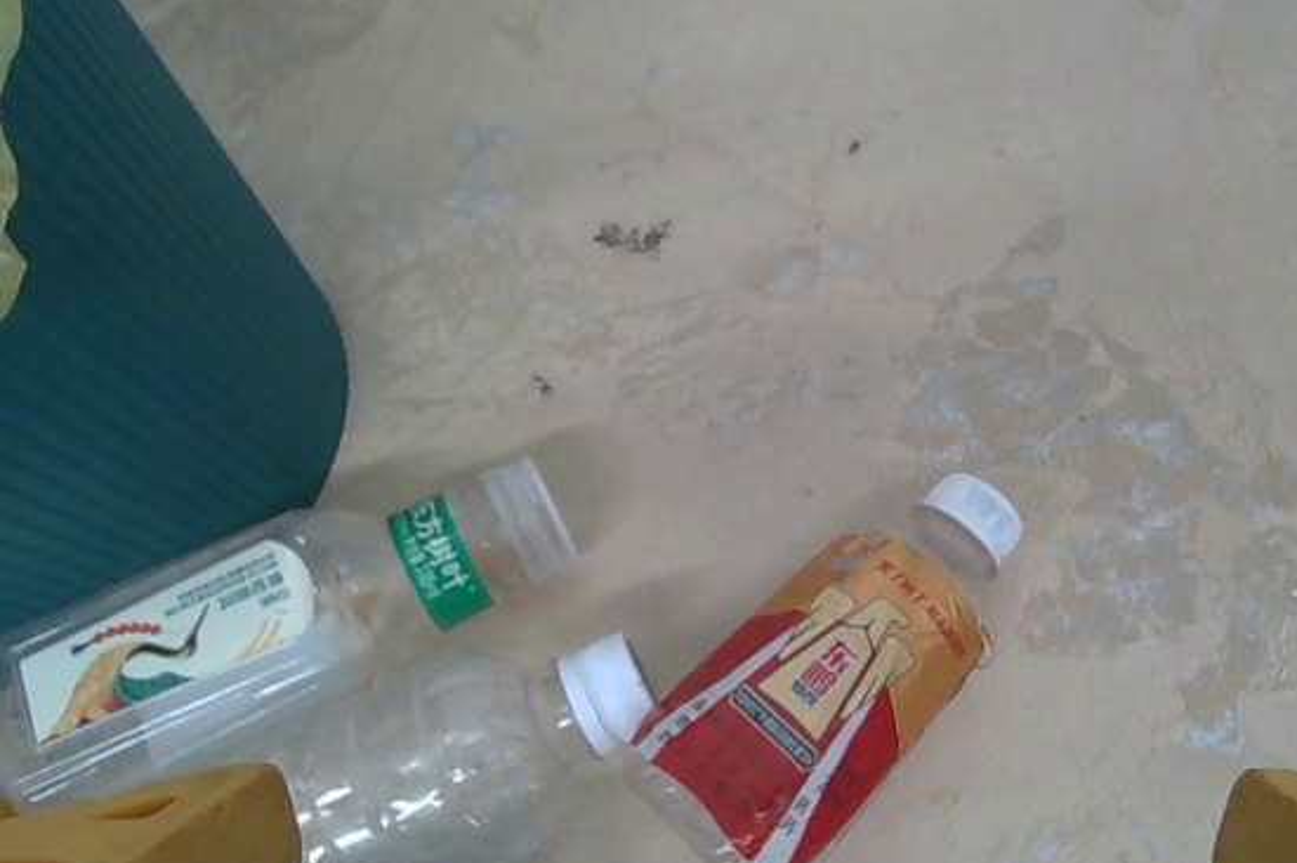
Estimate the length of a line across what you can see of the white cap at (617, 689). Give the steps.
Physical size ≈ 2.1 cm
Edge pixels: (572, 711), (642, 678)
Size in pixels = √((642 − 572)² + (711 − 678)²) = 77 px
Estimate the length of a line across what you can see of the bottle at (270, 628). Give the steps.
Physical size ≈ 5.3 cm
Edge pixels: (232, 539), (304, 706)
Size in pixels = √((304 − 232)² + (706 − 539)²) = 182 px
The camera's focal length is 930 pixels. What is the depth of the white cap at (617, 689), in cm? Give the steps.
Depth = focal length × physical size / size in pixels = 930 × 2.1 / 77 = 25.4 cm
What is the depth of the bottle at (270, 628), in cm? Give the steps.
Depth = focal length × physical size / size in pixels = 930 × 5.3 / 182 = 27.1 cm
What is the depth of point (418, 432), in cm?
34.9
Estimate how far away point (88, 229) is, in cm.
22.4
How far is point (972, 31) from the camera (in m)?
0.409
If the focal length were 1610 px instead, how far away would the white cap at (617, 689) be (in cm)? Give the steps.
Depth = focal length × physical size / size in pixels = 1610 × 2.1 / 77 = 43.9 cm
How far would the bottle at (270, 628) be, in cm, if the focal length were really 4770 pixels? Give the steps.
Depth = focal length × physical size / size in pixels = 4770 × 5.3 / 182 = 138.9 cm
